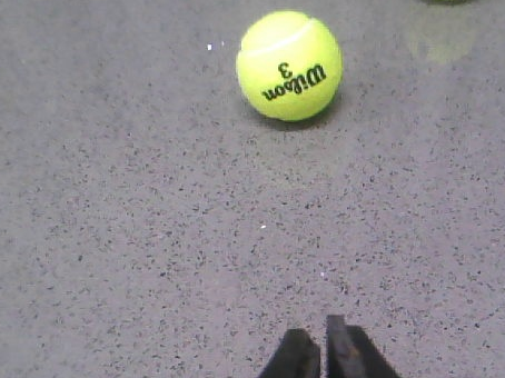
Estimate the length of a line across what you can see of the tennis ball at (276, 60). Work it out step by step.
Actual size: about 6.4 cm
Edge pixels: (241, 45), (336, 87)
Size in pixels = sqrt((336 - 241)^2 + (87 - 45)^2) = 104 px
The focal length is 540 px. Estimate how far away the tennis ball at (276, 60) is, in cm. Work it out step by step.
Distance = focal length * actual size / size in pixels = 540 * 6.4 / 104 = 33.2 cm
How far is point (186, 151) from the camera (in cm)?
35.4
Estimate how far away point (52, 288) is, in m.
0.285
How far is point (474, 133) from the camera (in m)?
0.351
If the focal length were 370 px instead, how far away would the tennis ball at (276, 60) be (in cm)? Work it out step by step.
Distance = focal length * actual size / size in pixels = 370 * 6.4 / 104 = 22.8 cm
